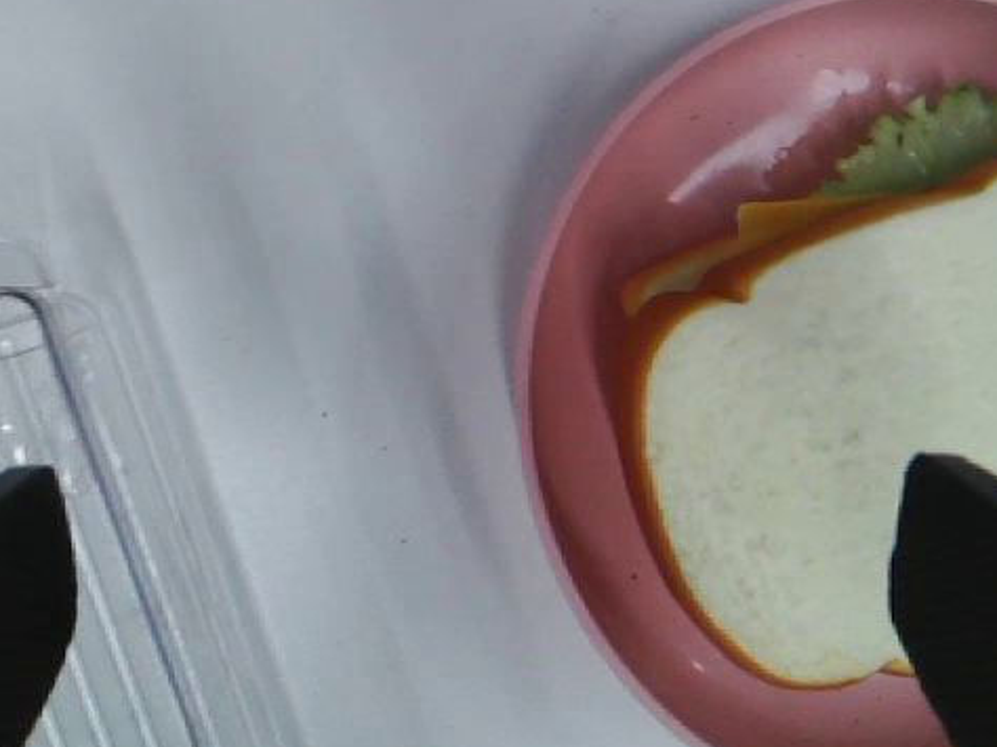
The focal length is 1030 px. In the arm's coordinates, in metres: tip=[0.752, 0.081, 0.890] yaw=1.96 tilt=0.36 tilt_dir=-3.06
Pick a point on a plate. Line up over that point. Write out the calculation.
Plate: pixel (751, 116)
Where the gripper would land: (404, 362)
Offset right in the picture ~ 0.092 m
Offset up in the picture ~ 0.068 m
Picture right, in the arm's axes = (cos(yaw), sin(yaw)) = (cos(1.96), sin(1.96)) = (-0.379, 0.925)
Picture up, in the arm's axes = (-sin(yaw), cos(yaw)) = (-0.925, -0.379)
Move = offset right * picture right + offset up * picture up = 0.092 * (-0.379, 0.925) + 0.068 * (-0.925, -0.379) = (-0.098, 0.059) m
New position = tip + move = (0.752, 0.081) + (-0.098, 0.059) = (0.654, 0.140) m
Distance to move = sqrt((-0.098)**2 + 0.059**2) = 0.114 m
Lined up already (within 0.02 m)? 0.114 >= 0.02, so no
